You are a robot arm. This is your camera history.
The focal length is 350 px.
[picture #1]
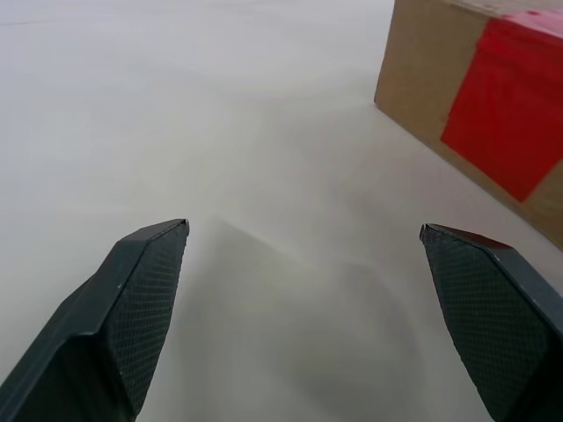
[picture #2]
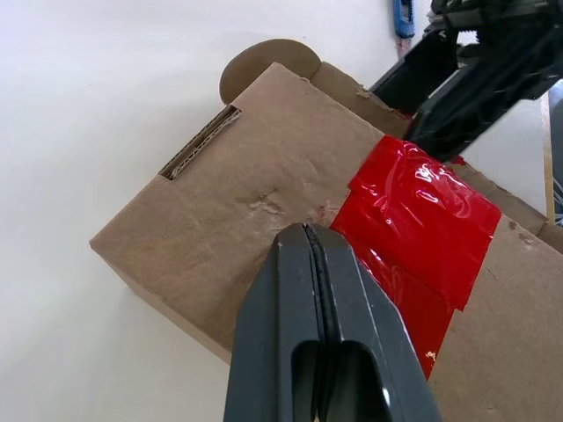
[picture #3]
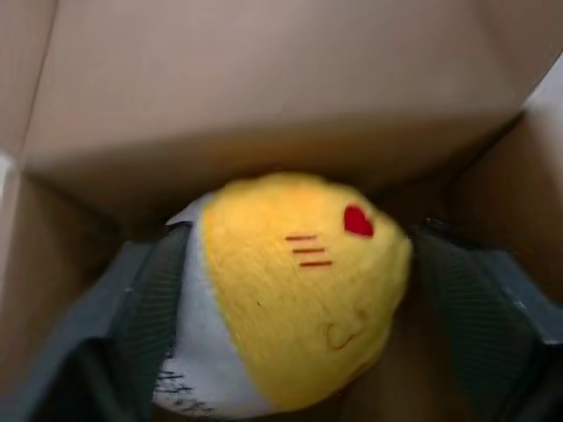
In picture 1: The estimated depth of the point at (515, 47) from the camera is 4.5 inches.
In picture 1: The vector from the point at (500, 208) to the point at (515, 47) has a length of 2.3 inches.
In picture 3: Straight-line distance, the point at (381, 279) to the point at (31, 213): 3.5 inches.
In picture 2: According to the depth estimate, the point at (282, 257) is 2.9 inches from the camera.
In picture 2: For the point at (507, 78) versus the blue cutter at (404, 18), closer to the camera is the point at (507, 78).
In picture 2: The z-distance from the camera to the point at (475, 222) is 4.2 inches.
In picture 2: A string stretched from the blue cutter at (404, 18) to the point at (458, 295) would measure 8.9 inches.
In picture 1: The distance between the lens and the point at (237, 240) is 4.6 inches.
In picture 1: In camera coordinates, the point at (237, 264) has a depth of 4.3 inches.
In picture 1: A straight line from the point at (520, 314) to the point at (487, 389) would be 0.7 inches long.
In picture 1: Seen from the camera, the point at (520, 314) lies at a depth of 2.4 inches.
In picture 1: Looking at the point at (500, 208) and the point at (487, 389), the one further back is the point at (500, 208).
